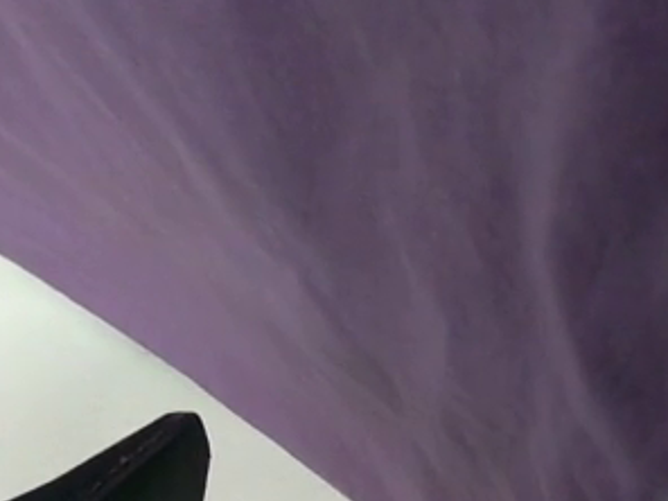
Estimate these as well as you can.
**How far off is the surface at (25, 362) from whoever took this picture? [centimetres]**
42.2 centimeters.

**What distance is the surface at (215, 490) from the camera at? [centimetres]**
36.0 centimeters.

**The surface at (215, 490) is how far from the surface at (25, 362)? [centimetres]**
12.2 centimeters.

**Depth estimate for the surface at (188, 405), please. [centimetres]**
38.3 centimeters.

